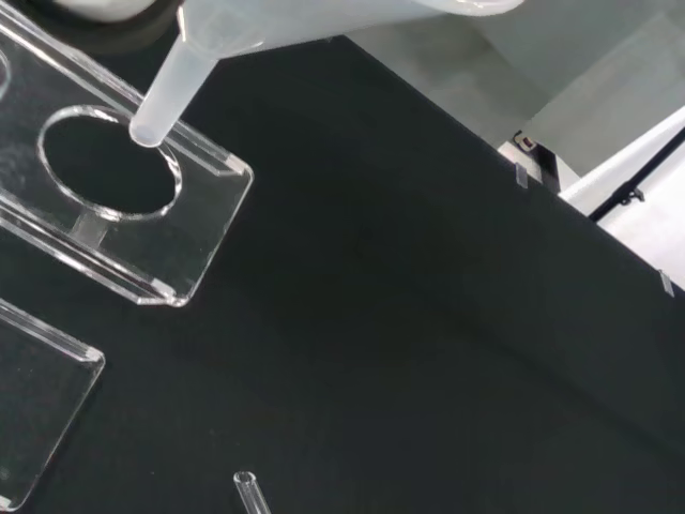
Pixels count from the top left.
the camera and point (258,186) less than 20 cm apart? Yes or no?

no

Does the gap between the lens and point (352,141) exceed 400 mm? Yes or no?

yes

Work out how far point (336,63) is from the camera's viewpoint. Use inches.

28.8 in

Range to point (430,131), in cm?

77.8 cm

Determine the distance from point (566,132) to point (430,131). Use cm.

206.4 cm

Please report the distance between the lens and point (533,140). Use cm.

272.9 cm

